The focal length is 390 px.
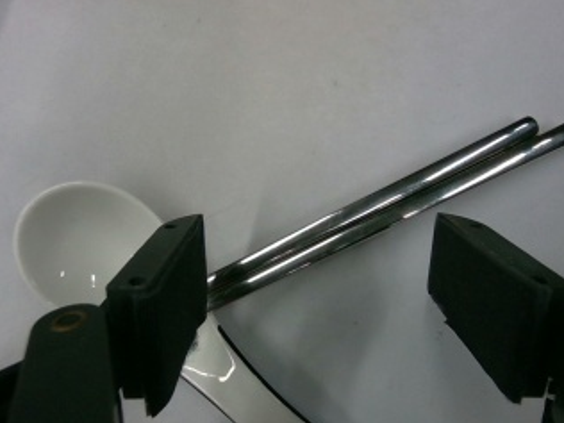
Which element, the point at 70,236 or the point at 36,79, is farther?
the point at 36,79

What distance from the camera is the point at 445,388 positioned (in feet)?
0.39

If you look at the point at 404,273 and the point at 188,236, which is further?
the point at 404,273

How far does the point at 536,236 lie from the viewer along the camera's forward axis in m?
0.12

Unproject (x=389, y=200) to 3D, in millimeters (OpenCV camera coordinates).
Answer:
(36, -4, 128)

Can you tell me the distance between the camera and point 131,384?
0.227 ft

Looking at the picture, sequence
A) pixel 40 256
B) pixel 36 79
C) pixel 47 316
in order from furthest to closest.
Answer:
pixel 36 79, pixel 40 256, pixel 47 316

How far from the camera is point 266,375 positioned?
4.90 inches

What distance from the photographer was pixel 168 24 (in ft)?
0.48

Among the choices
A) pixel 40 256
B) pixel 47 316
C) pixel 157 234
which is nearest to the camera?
pixel 47 316

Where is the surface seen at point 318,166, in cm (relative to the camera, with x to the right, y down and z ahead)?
(1.2, -1.5, 13.2)

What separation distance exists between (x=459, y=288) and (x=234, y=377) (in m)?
0.07

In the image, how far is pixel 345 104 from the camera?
13.4 cm

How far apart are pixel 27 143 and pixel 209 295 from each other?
8.9 cm

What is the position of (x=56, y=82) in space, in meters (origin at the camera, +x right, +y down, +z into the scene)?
(-0.085, -0.048, 0.146)

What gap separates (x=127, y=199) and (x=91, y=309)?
0.06m

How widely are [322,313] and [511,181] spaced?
0.08m

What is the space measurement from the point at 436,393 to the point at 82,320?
0.343ft

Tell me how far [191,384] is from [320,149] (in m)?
0.09

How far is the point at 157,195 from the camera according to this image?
0.14 meters

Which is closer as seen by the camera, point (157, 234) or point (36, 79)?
point (157, 234)

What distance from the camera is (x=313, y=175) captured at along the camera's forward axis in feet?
0.43

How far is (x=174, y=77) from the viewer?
14.2 centimetres
